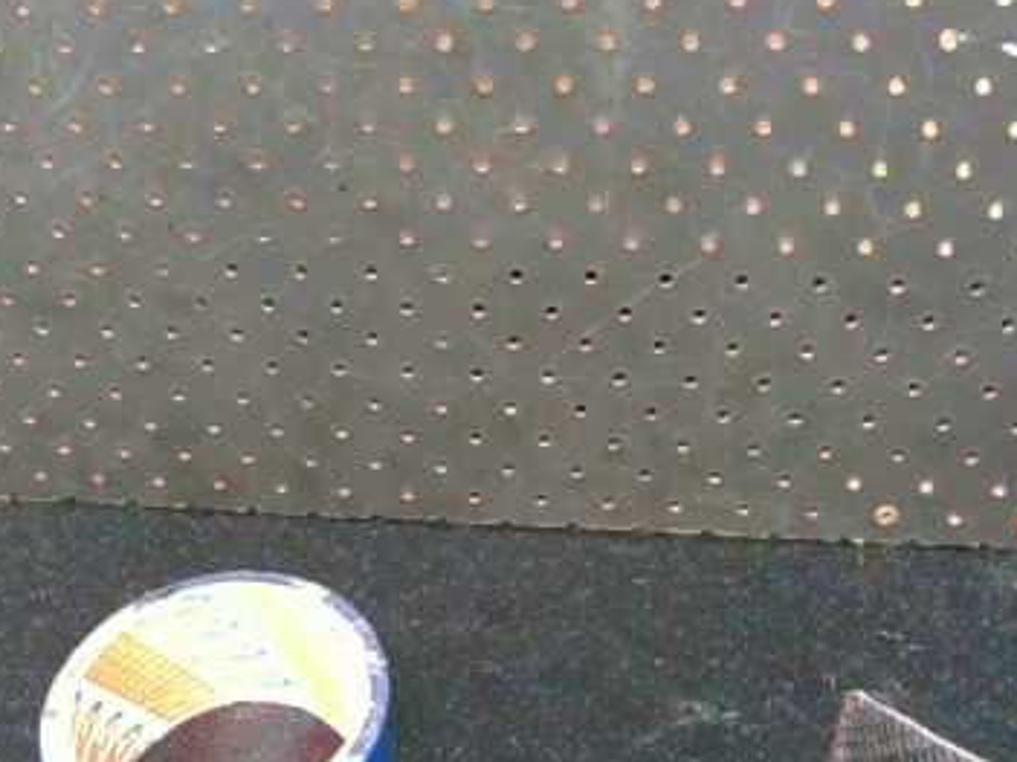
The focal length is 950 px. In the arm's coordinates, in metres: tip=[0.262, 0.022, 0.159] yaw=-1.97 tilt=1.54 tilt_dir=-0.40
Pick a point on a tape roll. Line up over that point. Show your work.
Tape roll: at (221, 748)
Where the gripper would land: below the picture
Gap right in the picture: about -0.057 m
Gap up in the picture: about 0.126 m
Picture right, in the arm's axes = (cos(yaw), sin(yaw)) = (cos(-1.97), sin(-1.97)) = (-0.389, -0.921)
Picture up, in the arm's axes = (-sin(yaw), cos(yaw)) = (0.921, -0.389)
Move = gap right * picture right + gap up * picture up = -0.057 * (-0.389, -0.921) + 0.126 * (0.921, -0.389) = (0.138, 0.003) m
New position = tip + move = (0.262, 0.022) + (0.138, 0.003) = (0.400, 0.025) m
Length of the move = sqrt(0.138^2 + 0.003^2) = 0.138 m
Lined up before the move (within 0.02 m)? 0.138 >= 0.02, so no
